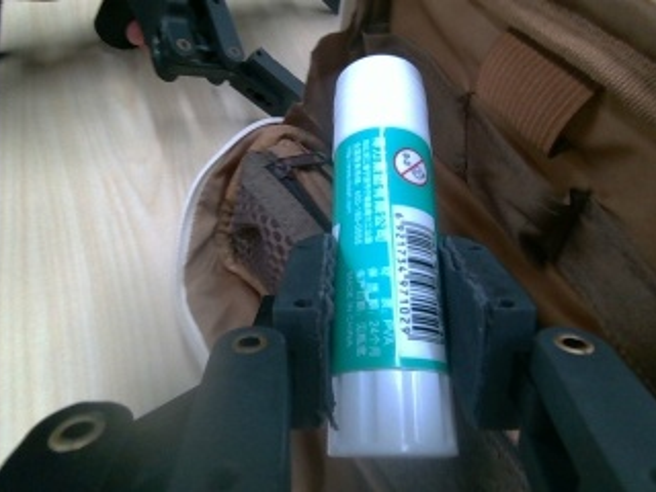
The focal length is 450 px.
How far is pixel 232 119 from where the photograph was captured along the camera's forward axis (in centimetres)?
24.1

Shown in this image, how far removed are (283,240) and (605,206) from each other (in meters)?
0.088

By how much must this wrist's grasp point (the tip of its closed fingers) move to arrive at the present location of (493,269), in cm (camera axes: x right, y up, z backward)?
(1.7, 0.2, 2.9)

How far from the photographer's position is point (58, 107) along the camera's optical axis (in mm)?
257

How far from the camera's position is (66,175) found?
0.230m

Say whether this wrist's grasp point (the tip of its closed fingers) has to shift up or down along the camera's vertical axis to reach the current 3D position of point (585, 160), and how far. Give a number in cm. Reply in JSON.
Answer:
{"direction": "up", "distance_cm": 2.7}

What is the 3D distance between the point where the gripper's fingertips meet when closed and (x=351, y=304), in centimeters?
2.5

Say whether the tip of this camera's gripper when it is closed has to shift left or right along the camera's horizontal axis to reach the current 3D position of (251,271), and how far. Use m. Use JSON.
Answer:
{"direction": "left", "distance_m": 0.040}

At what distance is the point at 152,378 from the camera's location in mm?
173

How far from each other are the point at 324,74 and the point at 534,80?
0.085m

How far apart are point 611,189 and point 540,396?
0.058 meters

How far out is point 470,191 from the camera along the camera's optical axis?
15.1cm

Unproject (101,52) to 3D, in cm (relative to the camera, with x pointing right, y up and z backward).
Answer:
(-13.9, 11.9, -27.9)

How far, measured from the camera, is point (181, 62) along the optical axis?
7.37 inches

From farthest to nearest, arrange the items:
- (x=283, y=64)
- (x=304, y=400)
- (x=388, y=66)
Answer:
(x=283, y=64)
(x=388, y=66)
(x=304, y=400)

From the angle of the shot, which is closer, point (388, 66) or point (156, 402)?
point (388, 66)

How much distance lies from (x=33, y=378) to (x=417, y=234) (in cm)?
16.6

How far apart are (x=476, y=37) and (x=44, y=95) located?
0.253 m

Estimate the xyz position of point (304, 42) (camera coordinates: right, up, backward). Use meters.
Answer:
(-0.014, 0.124, -0.272)

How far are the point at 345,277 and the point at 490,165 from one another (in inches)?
2.78

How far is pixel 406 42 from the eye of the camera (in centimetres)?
13.3

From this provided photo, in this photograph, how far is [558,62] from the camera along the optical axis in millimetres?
90

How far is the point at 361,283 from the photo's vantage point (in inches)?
3.54

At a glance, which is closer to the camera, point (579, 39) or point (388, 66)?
point (579, 39)

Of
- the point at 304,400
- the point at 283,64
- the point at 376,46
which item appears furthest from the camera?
the point at 283,64

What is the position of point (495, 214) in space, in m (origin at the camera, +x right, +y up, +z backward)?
(0.055, 0.010, -0.143)

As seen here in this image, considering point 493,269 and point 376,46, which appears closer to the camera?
point 493,269
